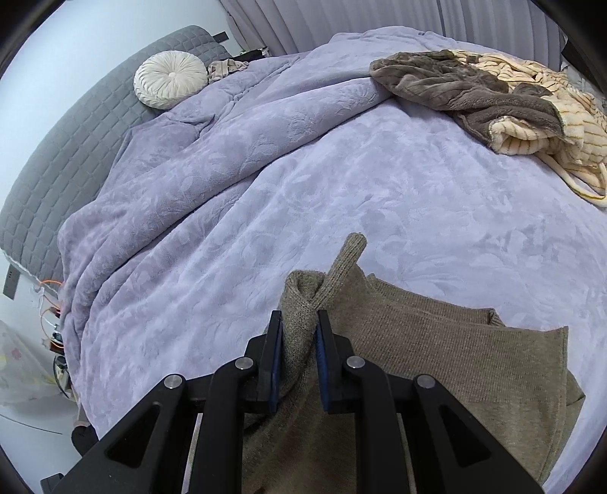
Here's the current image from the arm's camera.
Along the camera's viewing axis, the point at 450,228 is 22.0 cm out.
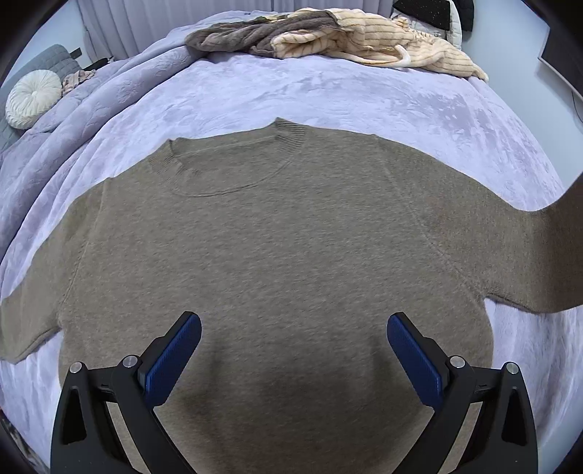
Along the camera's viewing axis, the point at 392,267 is 16.1 cm out.
